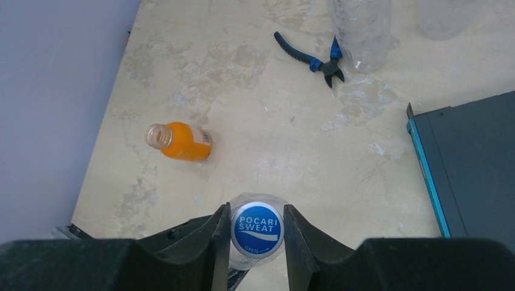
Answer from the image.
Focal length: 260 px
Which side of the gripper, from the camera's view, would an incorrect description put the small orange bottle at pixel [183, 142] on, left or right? right
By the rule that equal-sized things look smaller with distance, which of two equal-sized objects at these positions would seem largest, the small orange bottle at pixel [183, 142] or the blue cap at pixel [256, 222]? the blue cap
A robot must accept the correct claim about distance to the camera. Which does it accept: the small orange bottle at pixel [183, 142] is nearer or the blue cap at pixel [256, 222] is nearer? the blue cap is nearer
